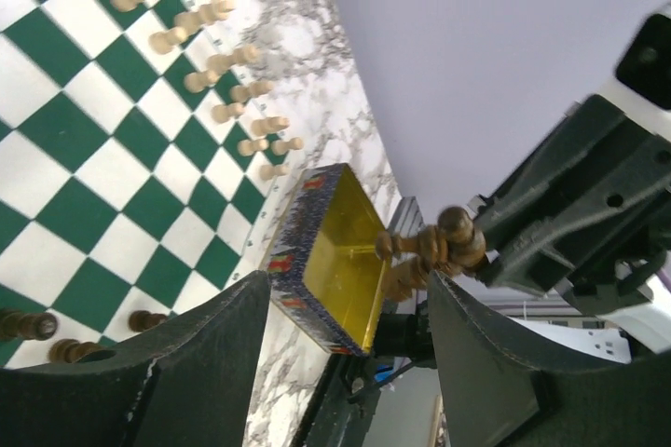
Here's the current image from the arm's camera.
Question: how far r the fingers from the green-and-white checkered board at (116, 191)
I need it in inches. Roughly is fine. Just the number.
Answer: 8

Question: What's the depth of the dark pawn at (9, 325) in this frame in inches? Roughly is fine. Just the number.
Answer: 8

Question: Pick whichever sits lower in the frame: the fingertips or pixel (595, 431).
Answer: pixel (595, 431)

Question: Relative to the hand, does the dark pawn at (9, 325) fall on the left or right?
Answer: left

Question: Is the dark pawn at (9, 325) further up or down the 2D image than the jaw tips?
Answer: down

